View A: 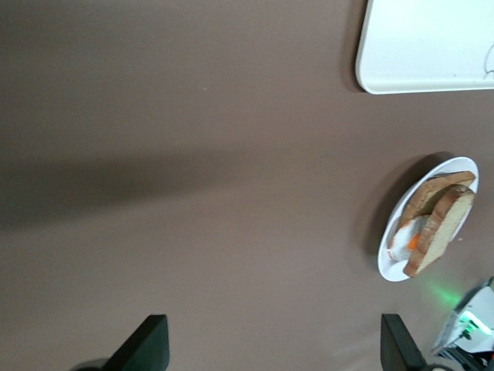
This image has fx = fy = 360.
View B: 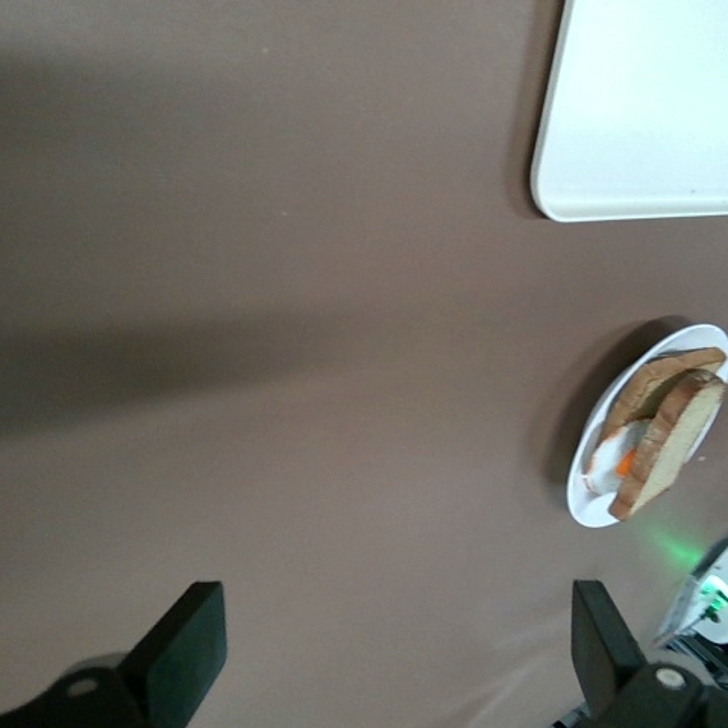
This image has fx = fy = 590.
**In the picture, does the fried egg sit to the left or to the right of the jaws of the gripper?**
Right

